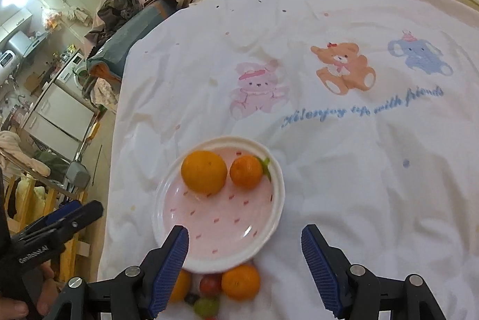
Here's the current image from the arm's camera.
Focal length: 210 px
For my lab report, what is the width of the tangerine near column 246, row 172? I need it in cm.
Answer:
Roughly 4.4 cm.
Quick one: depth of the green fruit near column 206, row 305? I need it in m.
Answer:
Roughly 0.219 m.
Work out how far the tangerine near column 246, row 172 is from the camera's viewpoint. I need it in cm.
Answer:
Roughly 27.0 cm.
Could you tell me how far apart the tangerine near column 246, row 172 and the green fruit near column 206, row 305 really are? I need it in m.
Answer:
Roughly 0.174 m.
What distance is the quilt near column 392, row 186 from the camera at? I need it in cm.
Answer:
Roughly 20.3 cm.
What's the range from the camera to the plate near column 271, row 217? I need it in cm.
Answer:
Roughly 24.5 cm.
